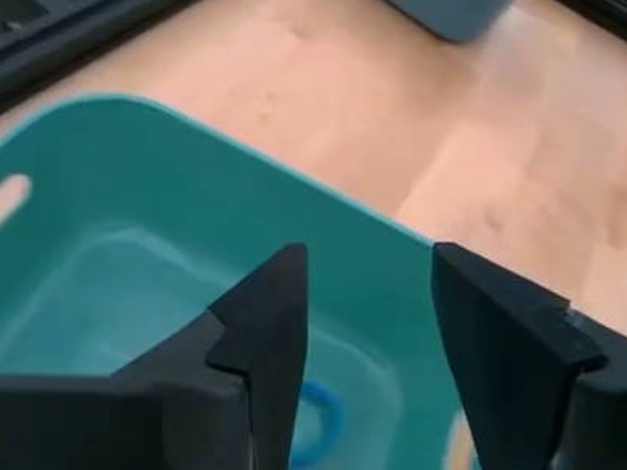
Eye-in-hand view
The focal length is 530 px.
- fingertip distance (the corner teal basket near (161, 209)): 4.1 inches.
